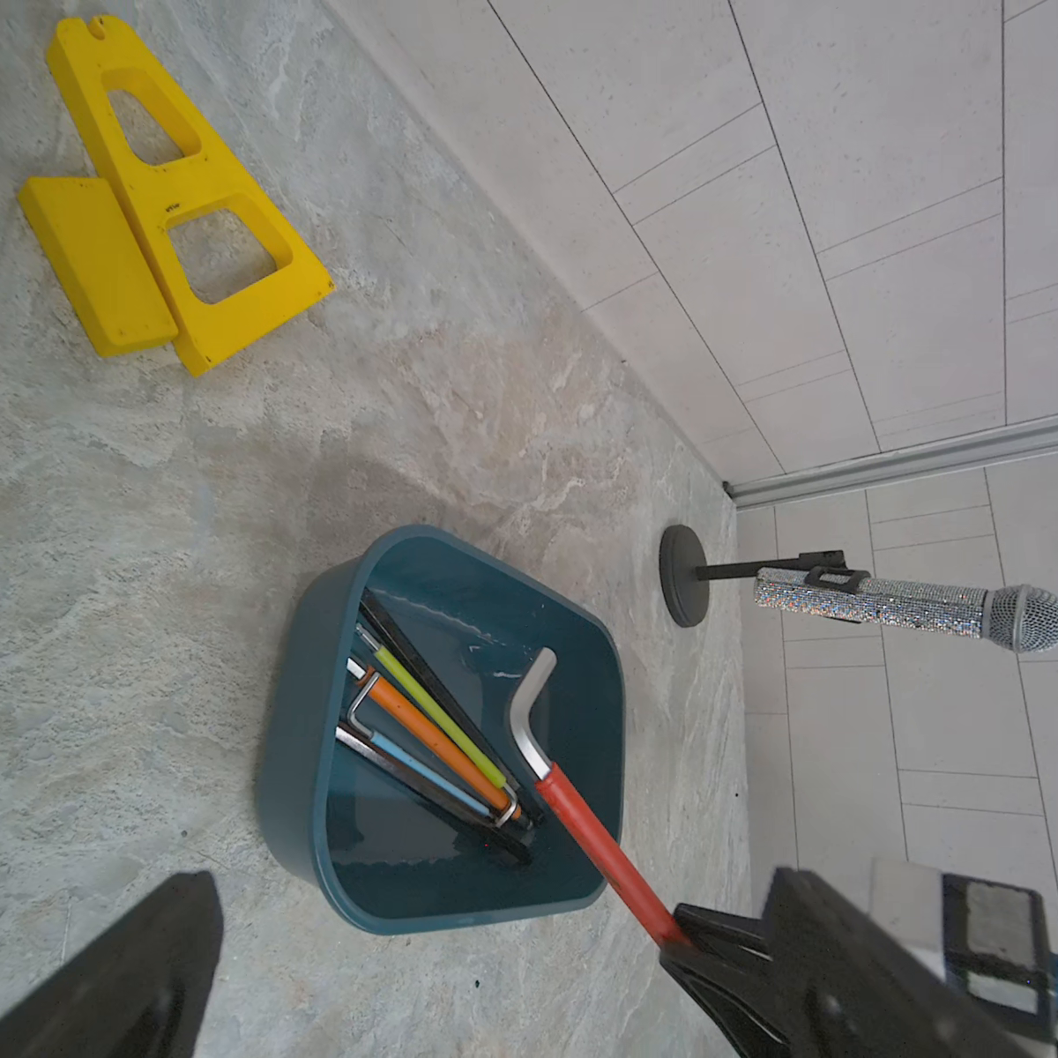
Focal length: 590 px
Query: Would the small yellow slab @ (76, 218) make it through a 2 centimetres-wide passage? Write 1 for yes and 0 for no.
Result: 0
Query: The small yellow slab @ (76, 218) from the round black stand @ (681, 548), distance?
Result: 59 centimetres
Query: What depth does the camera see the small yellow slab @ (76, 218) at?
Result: 23 centimetres
